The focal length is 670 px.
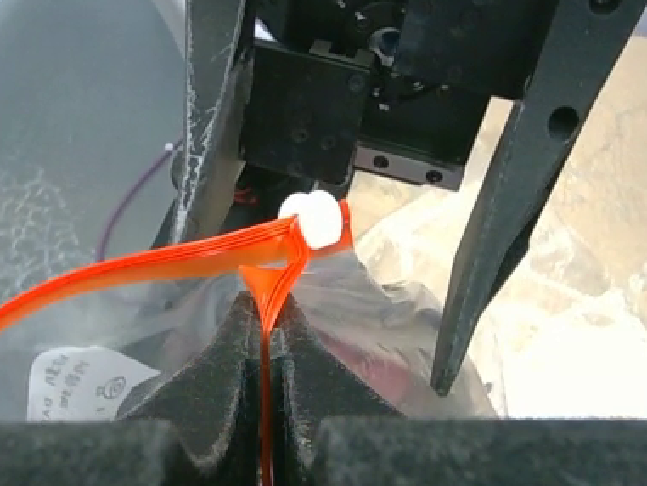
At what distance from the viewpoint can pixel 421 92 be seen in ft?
0.761

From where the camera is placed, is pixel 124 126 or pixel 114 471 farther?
pixel 124 126

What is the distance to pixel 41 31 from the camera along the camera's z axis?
825 mm

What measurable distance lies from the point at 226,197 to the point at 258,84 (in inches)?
1.64

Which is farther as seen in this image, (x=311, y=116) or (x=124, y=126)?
(x=124, y=126)

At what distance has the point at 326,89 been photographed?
222 millimetres

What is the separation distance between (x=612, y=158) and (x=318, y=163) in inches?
18.82

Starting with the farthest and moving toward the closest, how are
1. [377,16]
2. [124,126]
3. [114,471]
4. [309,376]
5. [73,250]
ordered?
[124,126] → [73,250] → [377,16] → [309,376] → [114,471]

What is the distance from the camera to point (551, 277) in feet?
1.877

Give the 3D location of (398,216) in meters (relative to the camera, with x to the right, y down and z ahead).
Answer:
(0.068, -0.024, 0.622)

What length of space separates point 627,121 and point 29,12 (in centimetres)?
73.0

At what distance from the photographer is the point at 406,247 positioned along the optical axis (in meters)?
0.605

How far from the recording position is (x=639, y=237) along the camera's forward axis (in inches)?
23.09

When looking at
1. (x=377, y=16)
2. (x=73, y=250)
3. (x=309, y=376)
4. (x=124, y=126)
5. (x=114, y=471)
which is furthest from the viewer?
(x=124, y=126)

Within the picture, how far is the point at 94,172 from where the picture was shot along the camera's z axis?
68.8 centimetres

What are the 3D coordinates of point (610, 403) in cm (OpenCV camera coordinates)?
(21.4, 12.0, 51.6)

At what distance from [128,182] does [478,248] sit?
55.0 centimetres

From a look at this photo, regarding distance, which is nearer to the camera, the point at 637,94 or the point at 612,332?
the point at 612,332

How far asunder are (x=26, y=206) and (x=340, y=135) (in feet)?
1.791

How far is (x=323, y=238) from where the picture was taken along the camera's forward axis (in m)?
0.164

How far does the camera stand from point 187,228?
0.190 m

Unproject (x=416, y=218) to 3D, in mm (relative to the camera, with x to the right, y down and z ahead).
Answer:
(84, -23, 619)

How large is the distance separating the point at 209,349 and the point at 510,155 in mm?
113
